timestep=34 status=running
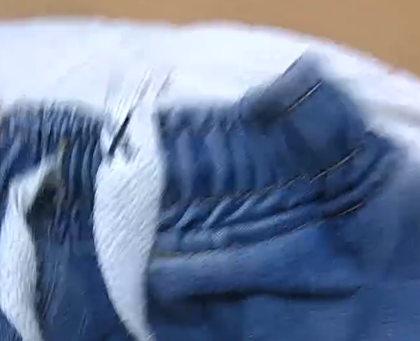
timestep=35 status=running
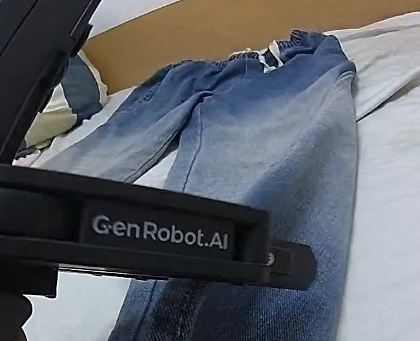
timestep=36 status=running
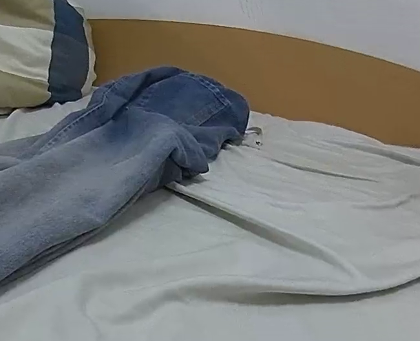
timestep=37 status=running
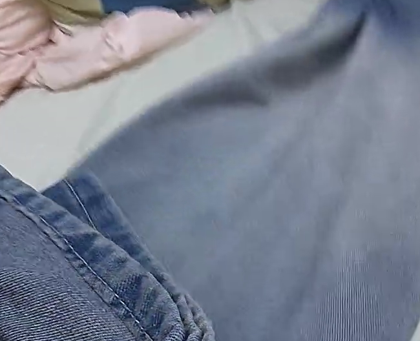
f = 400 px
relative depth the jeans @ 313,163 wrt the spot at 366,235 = 0.037 m
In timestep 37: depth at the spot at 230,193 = 0.233 m
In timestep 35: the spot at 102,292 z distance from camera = 0.260 m
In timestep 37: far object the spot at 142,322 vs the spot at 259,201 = the spot at 259,201
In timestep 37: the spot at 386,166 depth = 0.210 m
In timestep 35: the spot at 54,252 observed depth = 0.071 m
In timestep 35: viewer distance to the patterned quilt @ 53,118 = 0.959 m
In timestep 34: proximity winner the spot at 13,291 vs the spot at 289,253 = the spot at 13,291
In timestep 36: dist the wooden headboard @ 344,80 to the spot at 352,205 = 0.554 m
